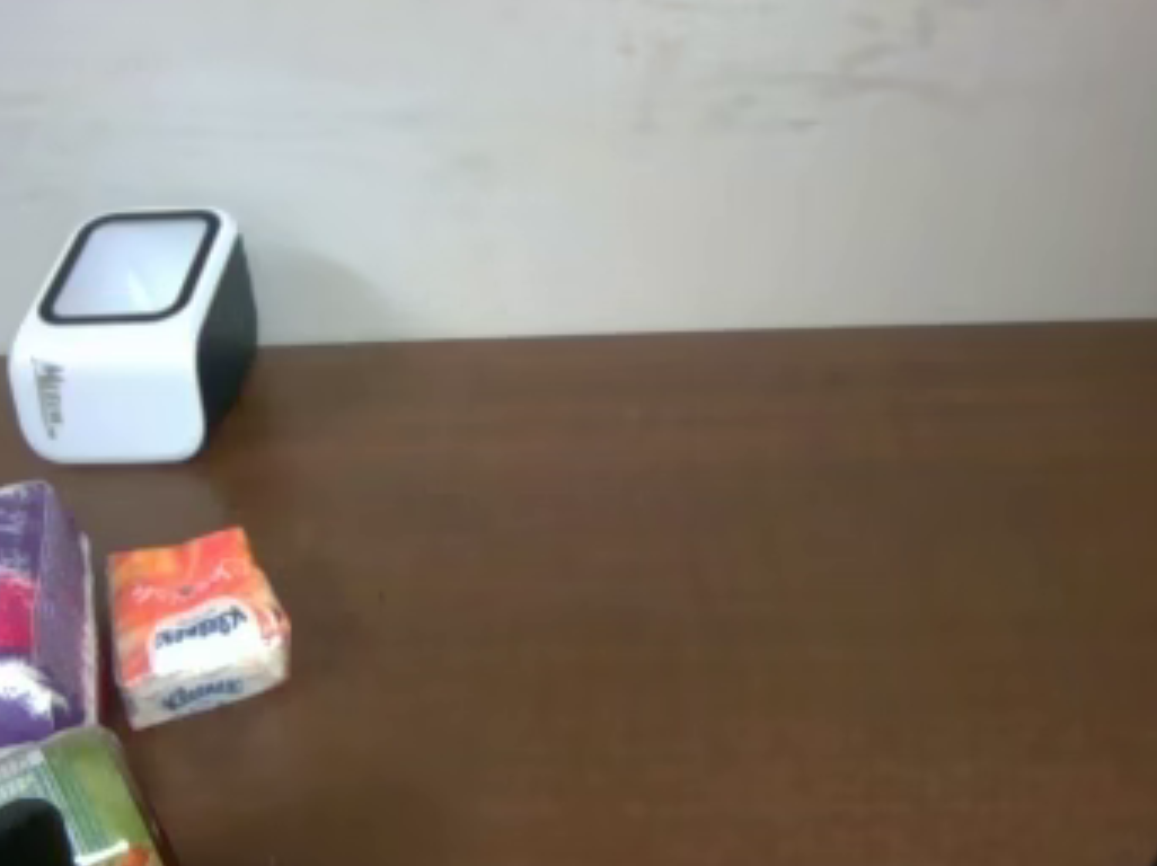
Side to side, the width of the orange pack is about 5.2 cm.
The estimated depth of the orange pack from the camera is 37.1 cm.
